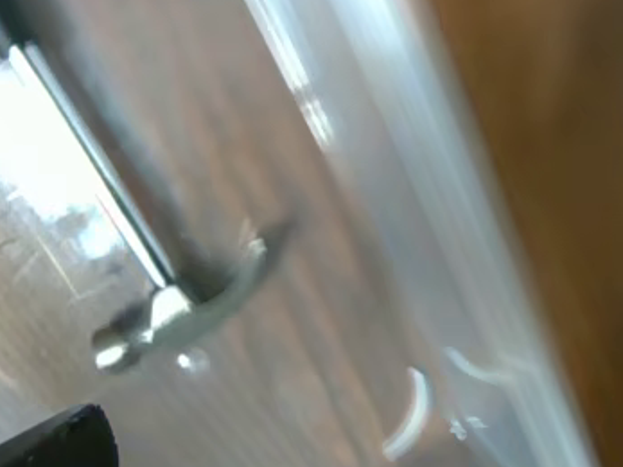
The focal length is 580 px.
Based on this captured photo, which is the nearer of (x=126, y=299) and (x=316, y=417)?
(x=126, y=299)

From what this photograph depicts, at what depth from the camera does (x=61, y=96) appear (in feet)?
0.64

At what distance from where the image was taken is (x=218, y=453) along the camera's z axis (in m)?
0.23

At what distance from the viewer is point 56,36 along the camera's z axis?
0.19m

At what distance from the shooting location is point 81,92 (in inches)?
7.68

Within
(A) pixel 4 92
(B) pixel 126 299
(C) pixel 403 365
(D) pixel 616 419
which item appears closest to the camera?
(A) pixel 4 92

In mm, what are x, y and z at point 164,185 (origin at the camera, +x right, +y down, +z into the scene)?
(-49, -16, 205)

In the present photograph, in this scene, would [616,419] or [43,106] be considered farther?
[616,419]

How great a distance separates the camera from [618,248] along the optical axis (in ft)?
0.77

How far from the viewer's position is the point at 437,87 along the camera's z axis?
0.21 m

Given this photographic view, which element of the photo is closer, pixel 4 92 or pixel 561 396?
pixel 4 92

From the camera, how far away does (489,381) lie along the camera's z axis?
0.789ft

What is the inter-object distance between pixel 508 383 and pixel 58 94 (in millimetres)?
203

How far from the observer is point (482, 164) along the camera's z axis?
0.22 m

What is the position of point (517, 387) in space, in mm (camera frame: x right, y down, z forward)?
(90, 67, 243)

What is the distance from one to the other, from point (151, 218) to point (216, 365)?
60mm

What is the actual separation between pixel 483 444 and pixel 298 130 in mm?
157

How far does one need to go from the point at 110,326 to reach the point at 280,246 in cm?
6.6

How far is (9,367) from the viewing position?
212 millimetres

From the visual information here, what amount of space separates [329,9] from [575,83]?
0.10m

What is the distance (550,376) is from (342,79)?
0.507ft

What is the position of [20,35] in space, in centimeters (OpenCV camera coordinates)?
(-8.8, -6.1, 18.9)

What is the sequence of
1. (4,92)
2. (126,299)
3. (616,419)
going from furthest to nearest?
1. (616,419)
2. (126,299)
3. (4,92)
